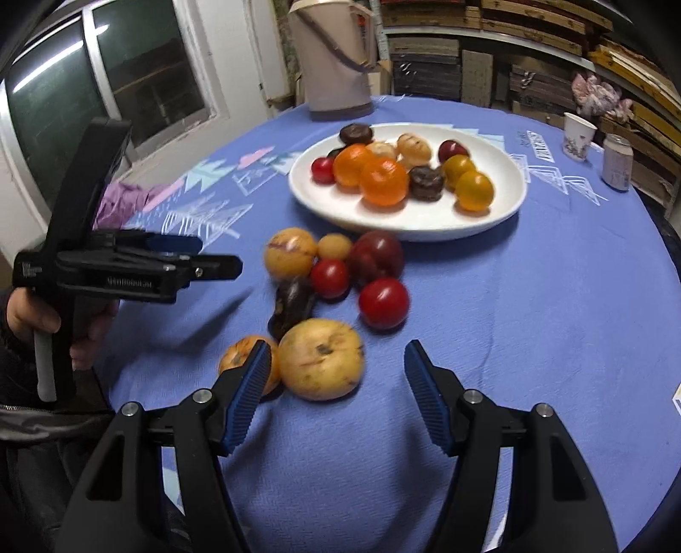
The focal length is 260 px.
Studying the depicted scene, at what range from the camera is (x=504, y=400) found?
0.390 ft

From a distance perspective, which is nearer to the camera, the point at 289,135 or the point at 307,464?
the point at 307,464

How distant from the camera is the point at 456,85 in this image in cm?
100.5

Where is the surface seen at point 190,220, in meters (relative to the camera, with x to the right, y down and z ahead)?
(-0.202, -0.083, 0.316)

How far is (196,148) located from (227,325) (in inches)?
54.78

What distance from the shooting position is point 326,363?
0.12 metres

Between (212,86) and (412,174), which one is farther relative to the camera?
(212,86)

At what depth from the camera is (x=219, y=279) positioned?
0.562ft

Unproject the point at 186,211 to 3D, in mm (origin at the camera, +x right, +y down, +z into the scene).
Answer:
(-227, -104, 340)

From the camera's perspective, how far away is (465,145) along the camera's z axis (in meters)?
0.29

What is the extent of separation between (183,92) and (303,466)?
1701 millimetres

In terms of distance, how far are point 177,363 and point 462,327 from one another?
21.0 centimetres

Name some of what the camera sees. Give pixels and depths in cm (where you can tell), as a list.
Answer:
- white plate (502,213): 18.7 cm
- dark purple fruit (294,304): 15.1 cm
- paper cup (577,136)
- can (616,161)
- beige thermos jug (336,60): 40.2 cm
- yellow apple (321,360): 12.5 cm

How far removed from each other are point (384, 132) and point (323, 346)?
1.097ft

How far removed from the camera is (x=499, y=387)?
12.5cm

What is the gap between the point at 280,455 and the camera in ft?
0.40

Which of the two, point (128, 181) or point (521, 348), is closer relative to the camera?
point (521, 348)

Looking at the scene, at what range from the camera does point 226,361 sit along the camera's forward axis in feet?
0.44
